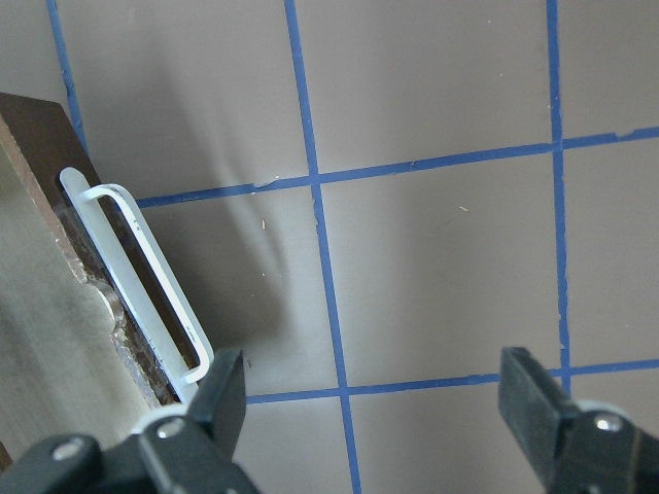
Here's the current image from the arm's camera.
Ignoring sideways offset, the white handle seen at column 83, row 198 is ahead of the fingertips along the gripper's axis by 7.8 inches.
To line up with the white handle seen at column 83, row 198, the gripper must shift left.
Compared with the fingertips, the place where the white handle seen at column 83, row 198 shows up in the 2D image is higher.
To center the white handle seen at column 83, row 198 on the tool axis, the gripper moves 7.9 inches left and 1.3 inches up.
